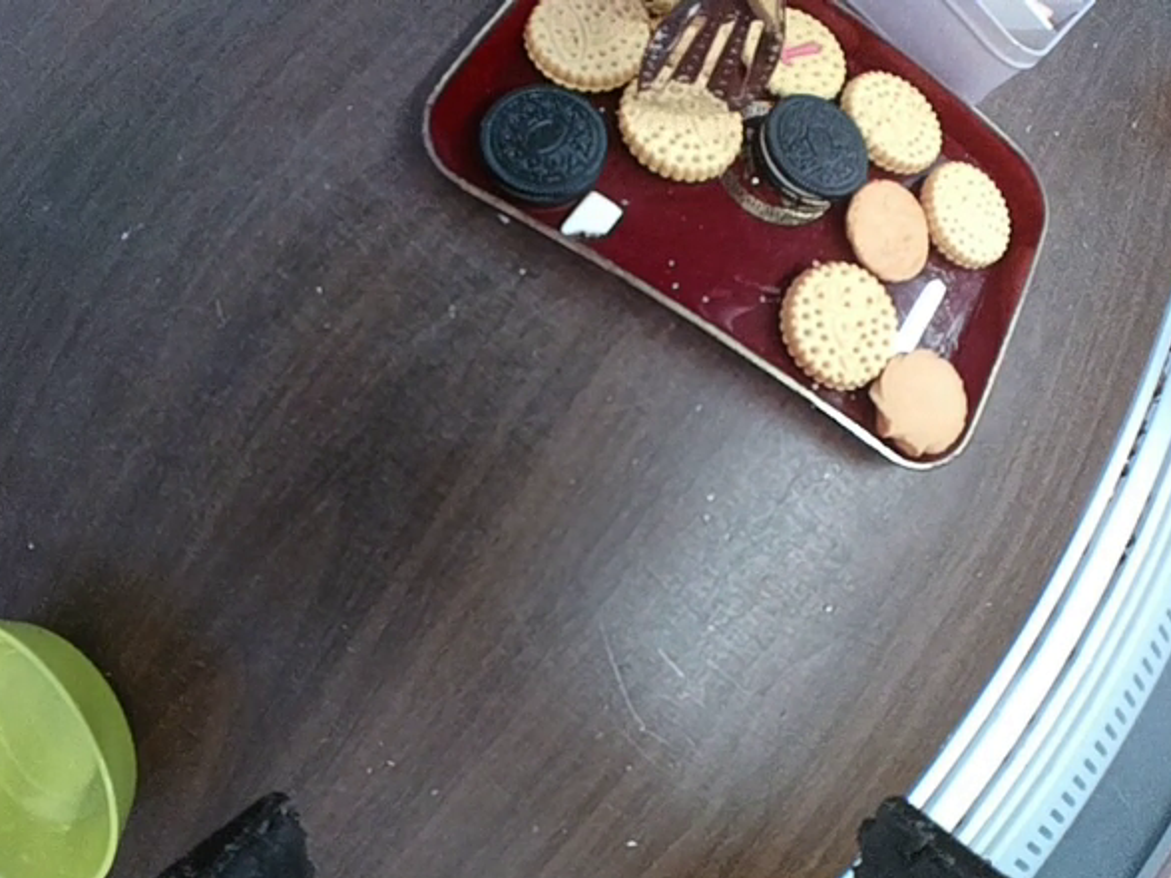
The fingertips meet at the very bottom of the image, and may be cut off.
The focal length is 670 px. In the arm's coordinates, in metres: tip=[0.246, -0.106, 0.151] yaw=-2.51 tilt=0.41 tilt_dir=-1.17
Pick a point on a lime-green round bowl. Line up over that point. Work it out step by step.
Lime-green round bowl: at (26, 731)
Where the gripper would land: (543, 634)
Offset right in the image ~ -0.219 m
Offset up in the image ~ -0.048 m
Image right, in the arm's axes = (cos(yaw), sin(yaw)) = (cos(-2.51), sin(-2.51)) = (-0.807, -0.590)
Image up, in the arm's axes = (-sin(yaw), cos(yaw)) = (0.590, -0.807)
Move = offset right * image right + offset up * image up = -0.219 * (-0.807, -0.590) + (-0.048) * (0.590, -0.807) = (0.148, 0.168) m
Goal = tip + move = (0.246, -0.106) + (0.148, 0.168) = (0.394, 0.062) m
Length of the move = sqrt(0.148**2 + 0.168**2) = 0.224 m
Lined up to begin with (within 0.02 m)? 0.224 >= 0.02, so no
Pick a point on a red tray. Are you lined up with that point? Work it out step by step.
Red tray: at (725, 267)
Where the gripper would land: (543, 634)
Offset right in the image ~ 0.067 m
Offset up in the image ~ 0.136 m
Image right, in the arm's axes = (cos(yaw), sin(yaw)) = (cos(-2.51), sin(-2.51)) = (-0.807, -0.590)
Image up, in the arm's axes = (-sin(yaw), cos(yaw)) = (0.590, -0.807)
Move = offset right * image right + offset up * image up = 0.067 * (-0.807, -0.590) + 0.136 * (0.590, -0.807) = (0.026, -0.149) m
Goal = tip + move = (0.246, -0.106) + (0.026, -0.149) = (0.272, -0.255) m
Length of the move = sqrt(0.026**2 + (-0.149)**2) = 0.151 m
Lined up (within 0.02 m)? 0.151 >= 0.02, so no
